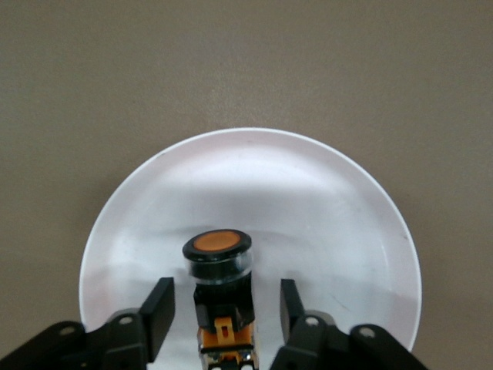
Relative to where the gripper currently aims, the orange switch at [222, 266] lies 0 inches to the left and 1 inch up.
